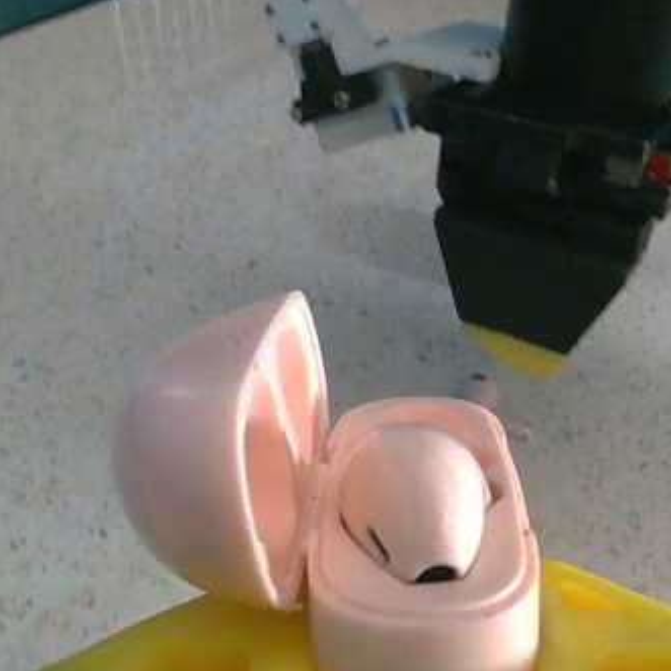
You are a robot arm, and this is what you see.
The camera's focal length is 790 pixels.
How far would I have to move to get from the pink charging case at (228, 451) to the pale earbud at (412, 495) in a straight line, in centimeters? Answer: 1.6 cm
